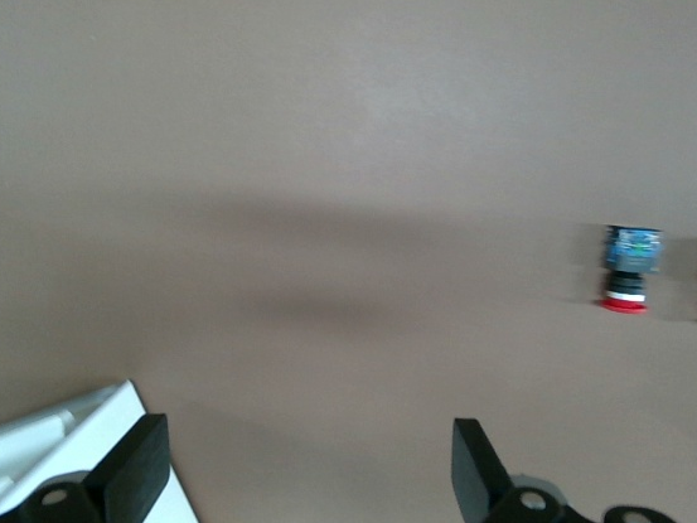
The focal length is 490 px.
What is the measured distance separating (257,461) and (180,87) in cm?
38.5

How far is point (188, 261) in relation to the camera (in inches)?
18.74

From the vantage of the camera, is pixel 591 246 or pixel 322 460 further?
pixel 322 460

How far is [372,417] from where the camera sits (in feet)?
1.654

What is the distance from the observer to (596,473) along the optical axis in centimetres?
50.8

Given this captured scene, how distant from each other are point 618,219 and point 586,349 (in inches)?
5.10

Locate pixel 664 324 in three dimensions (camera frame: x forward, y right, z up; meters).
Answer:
(0.469, 0.306, -0.061)

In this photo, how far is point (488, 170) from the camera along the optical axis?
0.444m

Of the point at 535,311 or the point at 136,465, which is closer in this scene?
the point at 136,465

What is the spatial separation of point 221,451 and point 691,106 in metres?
0.562

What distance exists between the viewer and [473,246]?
1.509 ft

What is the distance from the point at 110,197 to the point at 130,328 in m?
0.133

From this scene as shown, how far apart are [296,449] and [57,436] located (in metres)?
0.224

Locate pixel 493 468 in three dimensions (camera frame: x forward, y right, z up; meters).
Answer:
(0.119, 0.035, -0.050)

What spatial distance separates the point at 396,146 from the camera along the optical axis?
1.453 ft

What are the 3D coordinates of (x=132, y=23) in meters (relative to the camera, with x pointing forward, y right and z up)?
(0.428, -0.193, 0.213)

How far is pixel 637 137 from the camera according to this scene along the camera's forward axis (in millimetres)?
432

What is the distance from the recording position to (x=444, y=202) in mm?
452

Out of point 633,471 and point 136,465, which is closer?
point 136,465

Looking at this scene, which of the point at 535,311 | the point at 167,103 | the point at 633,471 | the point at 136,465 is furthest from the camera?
the point at 633,471

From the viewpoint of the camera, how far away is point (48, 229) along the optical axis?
1.558 ft

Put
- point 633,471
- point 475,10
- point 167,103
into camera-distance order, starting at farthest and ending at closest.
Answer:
point 633,471, point 167,103, point 475,10

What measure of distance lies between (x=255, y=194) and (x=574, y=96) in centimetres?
30.1
